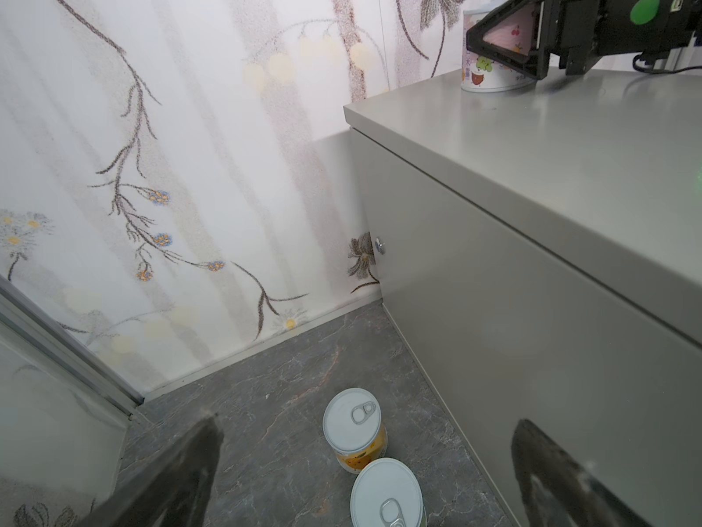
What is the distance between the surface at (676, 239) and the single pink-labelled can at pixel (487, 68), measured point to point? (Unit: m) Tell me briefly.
0.241 meters
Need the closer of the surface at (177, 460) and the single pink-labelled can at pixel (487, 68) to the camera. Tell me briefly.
The surface at (177, 460) is closer.
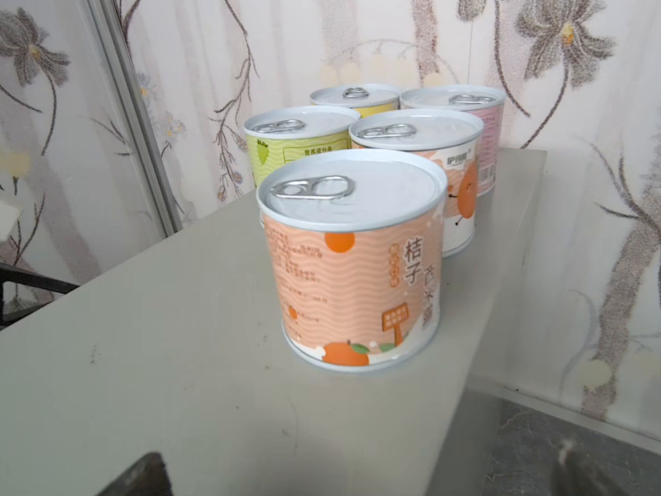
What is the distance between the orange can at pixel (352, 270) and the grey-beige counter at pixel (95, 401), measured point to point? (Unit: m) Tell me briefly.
0.113 meters
